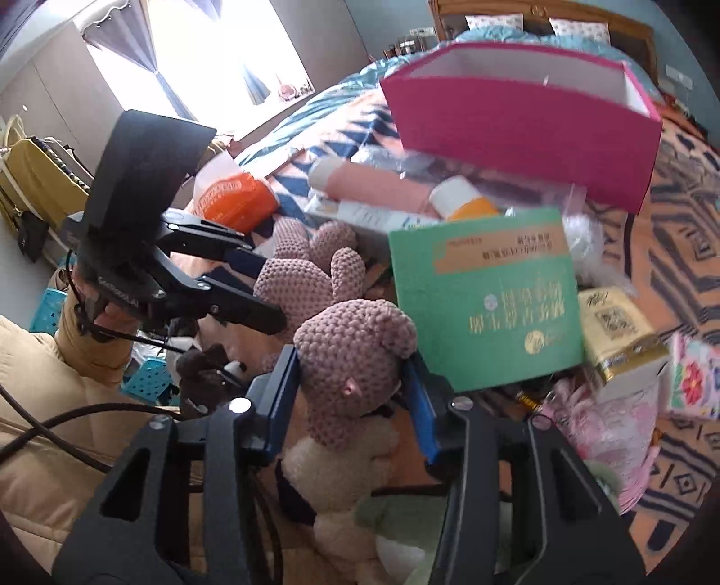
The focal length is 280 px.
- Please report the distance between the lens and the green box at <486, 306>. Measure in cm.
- About 12.5 centimetres.
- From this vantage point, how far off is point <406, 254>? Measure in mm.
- About 141 millimetres.
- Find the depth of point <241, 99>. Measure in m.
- About 1.970 metres.
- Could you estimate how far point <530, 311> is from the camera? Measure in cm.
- About 11.9 centimetres.
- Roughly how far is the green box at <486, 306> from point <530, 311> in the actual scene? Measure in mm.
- About 25 millimetres.
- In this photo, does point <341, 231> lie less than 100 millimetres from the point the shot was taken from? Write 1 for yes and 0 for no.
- 0
